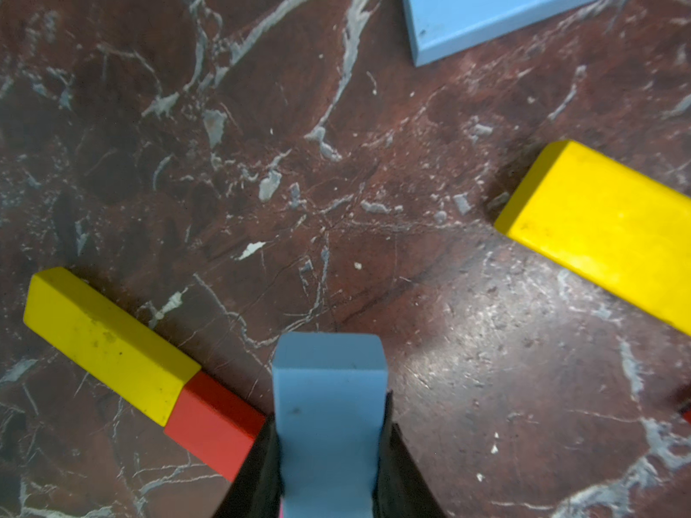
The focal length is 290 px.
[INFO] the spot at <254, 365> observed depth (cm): 13.8
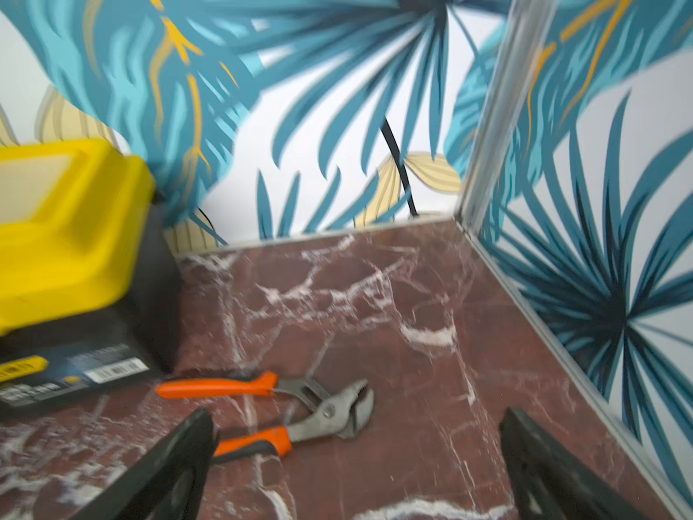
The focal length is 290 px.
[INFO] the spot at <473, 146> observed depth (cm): 46.2
